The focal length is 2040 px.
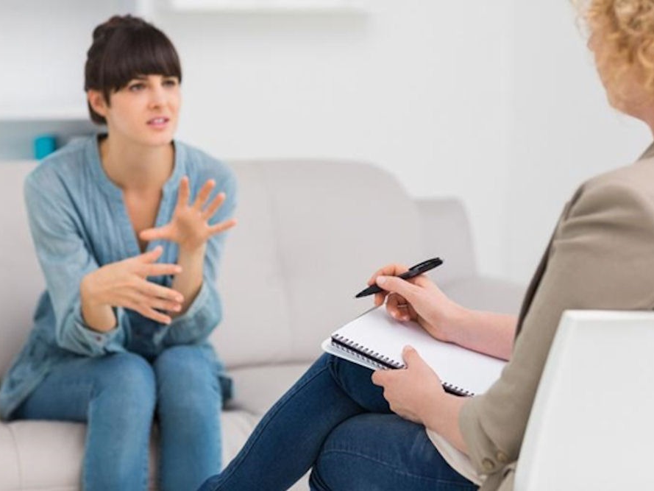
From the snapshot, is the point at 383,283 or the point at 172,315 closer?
the point at 383,283

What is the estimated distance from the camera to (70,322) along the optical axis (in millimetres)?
3596

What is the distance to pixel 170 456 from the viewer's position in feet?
11.4

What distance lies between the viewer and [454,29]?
233 inches

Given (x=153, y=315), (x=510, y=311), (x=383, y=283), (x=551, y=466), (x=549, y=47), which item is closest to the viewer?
(x=551, y=466)

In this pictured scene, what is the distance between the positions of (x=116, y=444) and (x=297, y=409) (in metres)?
0.73

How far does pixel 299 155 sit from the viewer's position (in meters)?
5.71

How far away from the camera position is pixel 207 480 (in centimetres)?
300

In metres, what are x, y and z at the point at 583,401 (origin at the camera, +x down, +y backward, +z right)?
(0.16, -2.08, 0.26)

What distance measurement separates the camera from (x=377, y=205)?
4581 millimetres

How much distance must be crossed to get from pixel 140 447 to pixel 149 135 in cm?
61

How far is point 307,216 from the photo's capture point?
14.7ft

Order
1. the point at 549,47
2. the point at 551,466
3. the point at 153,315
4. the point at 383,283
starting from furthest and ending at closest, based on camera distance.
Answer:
the point at 549,47 → the point at 153,315 → the point at 383,283 → the point at 551,466

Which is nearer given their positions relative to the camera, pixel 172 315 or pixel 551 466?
pixel 551 466

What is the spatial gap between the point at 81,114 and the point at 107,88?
1.23 meters

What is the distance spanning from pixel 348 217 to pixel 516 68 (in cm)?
165

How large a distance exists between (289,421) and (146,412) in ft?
2.51

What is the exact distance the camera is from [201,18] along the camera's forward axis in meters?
5.44

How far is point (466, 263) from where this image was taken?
15.5 feet

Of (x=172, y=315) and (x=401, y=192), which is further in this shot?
(x=401, y=192)

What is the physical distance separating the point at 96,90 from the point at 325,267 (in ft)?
2.71

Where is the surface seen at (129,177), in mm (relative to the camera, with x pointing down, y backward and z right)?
(-126, -3801, -368)

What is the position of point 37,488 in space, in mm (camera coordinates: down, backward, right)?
(407, -3423, -484)
